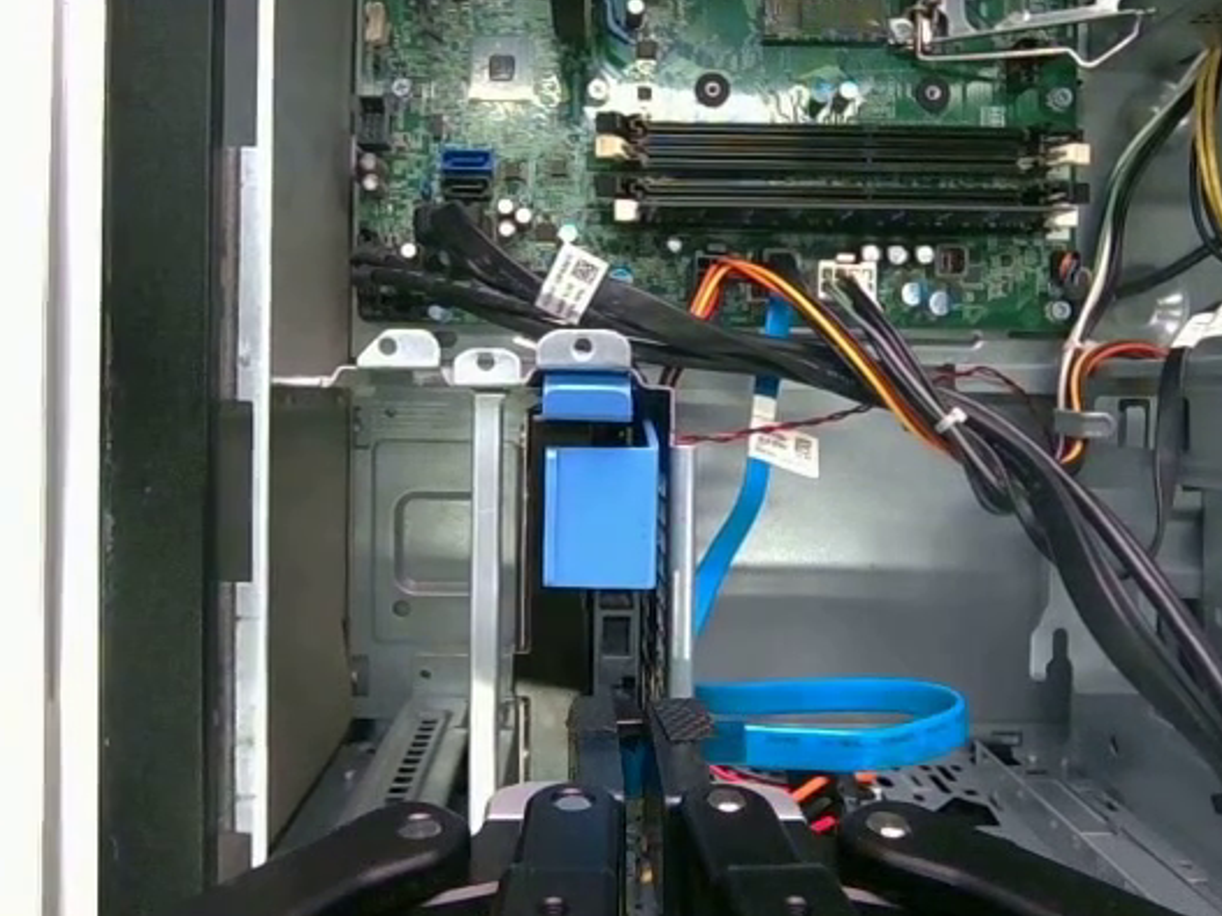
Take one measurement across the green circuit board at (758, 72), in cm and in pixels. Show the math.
Actual size ≈ 24.4 cm
Endpoints: (360, 66), (1076, 77)
Apparent size = √((1076 - 360)² + (77 - 66)²) = 716 px
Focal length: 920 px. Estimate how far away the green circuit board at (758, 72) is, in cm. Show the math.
Depth = focal length · actual size / apparent size = 920 · 24.4 / 716 = 31.4 cm
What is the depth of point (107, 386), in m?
0.155
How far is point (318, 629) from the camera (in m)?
0.276
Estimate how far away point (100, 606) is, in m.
0.155
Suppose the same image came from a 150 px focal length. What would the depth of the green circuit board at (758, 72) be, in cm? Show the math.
Depth = focal length · actual size / apparent size = 150 · 24.4 / 716 = 5.1 cm
